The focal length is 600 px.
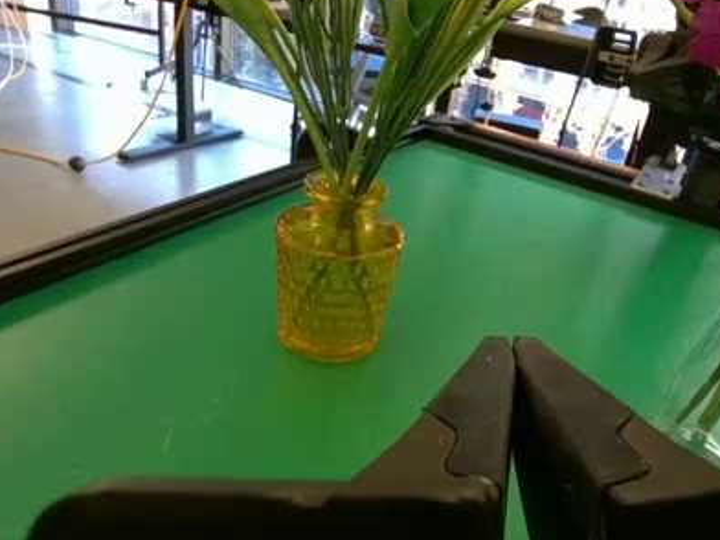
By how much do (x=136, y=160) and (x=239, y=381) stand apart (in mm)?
2737

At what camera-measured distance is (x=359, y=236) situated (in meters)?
0.32

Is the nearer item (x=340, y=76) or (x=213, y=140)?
(x=340, y=76)

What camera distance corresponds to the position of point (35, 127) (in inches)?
118.20

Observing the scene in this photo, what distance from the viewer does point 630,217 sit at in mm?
629

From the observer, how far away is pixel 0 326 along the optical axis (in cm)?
35.2

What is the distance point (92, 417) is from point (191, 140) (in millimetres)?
3004

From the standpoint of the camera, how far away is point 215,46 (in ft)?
12.96

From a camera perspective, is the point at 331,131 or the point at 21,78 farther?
the point at 21,78

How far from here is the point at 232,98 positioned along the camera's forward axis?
3.89 meters

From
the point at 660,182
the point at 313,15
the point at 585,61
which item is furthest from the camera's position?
the point at 585,61

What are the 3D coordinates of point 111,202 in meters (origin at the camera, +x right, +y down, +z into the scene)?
(-0.938, -0.258, 2.428)

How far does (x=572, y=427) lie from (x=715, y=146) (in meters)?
0.68

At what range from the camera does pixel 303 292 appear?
329 mm

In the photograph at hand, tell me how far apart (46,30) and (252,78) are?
1.29m

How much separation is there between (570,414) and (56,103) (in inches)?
148.85

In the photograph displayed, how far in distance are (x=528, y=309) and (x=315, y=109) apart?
220 millimetres

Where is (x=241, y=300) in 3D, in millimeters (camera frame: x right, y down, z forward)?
(-74, 19, 399)

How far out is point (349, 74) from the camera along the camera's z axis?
0.30 m

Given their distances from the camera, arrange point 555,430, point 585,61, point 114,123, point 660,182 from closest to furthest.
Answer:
1. point 555,430
2. point 660,182
3. point 585,61
4. point 114,123

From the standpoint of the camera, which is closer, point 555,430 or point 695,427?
point 555,430

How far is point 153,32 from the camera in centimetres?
378.2

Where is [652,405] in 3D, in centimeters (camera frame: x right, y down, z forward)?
(18.0, 8.3, 34.5)
